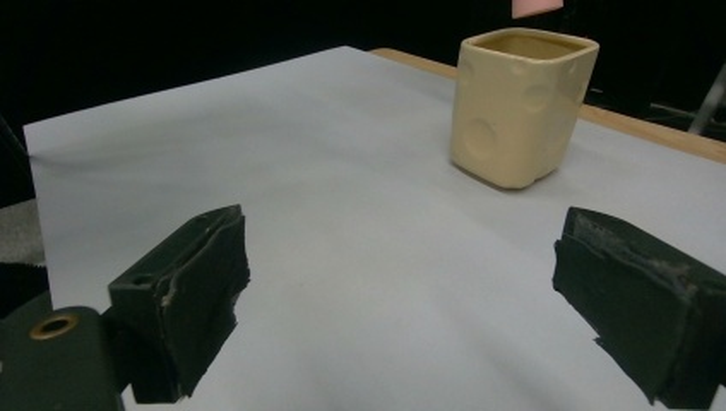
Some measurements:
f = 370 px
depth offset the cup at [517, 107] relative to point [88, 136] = -17 centimetres.
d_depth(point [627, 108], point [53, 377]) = 154 centimetres.
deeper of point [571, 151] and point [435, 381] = Point [571, 151].
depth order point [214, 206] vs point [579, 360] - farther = Point [214, 206].
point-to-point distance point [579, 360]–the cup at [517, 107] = 17 centimetres.
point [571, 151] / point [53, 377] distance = 41 centimetres.
